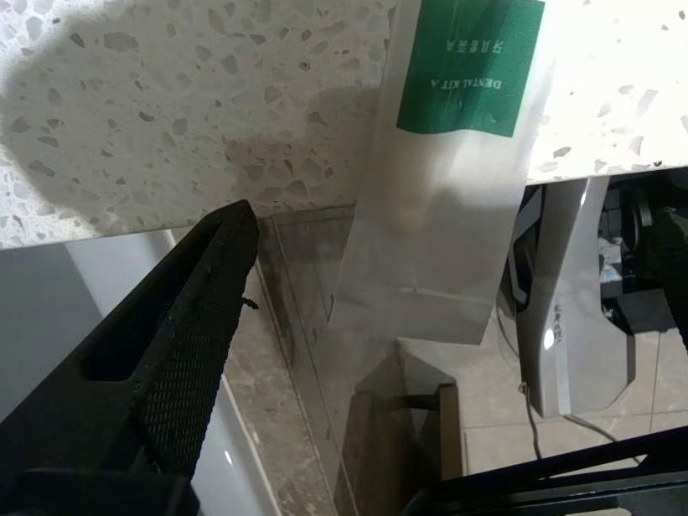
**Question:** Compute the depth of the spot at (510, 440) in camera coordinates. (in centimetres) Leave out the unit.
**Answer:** 133.9

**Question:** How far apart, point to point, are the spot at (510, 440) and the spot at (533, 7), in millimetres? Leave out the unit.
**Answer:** 1390

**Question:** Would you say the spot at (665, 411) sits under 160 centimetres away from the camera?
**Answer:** Yep

